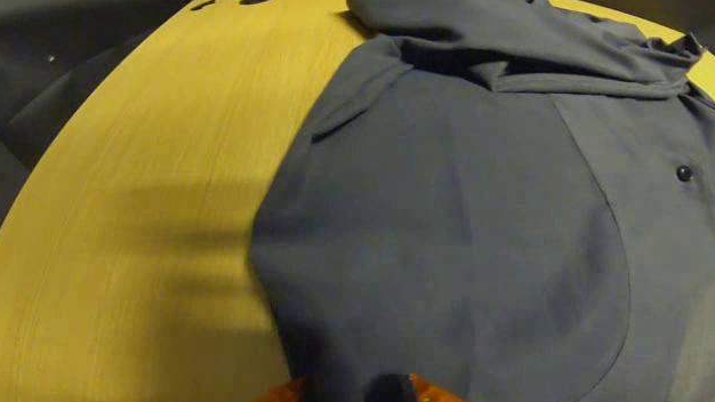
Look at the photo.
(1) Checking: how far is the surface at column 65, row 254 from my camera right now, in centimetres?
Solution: 18.6
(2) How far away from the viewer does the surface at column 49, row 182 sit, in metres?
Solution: 0.238
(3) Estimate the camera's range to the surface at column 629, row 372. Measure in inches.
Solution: 4.9
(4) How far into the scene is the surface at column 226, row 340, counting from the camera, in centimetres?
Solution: 15.1
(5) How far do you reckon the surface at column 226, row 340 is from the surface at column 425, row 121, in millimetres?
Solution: 196
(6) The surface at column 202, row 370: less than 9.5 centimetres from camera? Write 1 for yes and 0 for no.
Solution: 0
